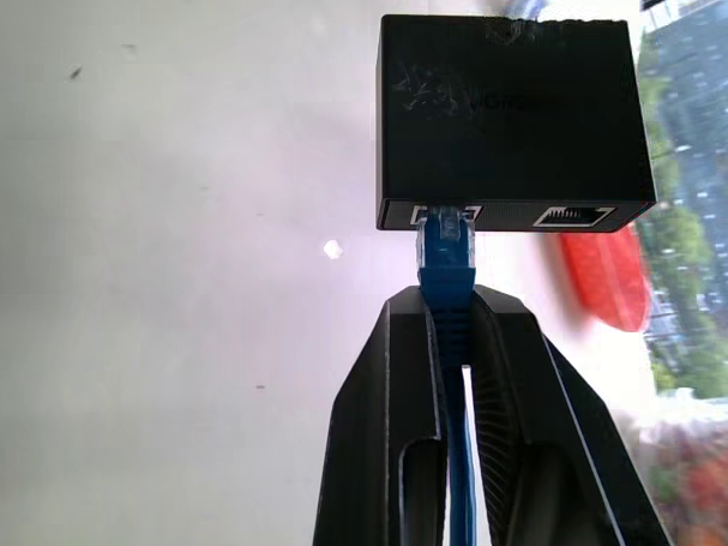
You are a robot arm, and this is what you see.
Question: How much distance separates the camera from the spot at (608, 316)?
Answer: The depth is 15.2 inches.

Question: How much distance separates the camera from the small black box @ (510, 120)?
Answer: The depth is 3.7 inches.

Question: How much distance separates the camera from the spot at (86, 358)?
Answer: The depth is 4.4 inches.

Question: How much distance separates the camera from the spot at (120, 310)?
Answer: The depth is 4.7 inches.

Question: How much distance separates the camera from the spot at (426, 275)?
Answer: The depth is 3.6 inches.

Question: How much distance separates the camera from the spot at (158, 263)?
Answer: The depth is 5.0 inches.

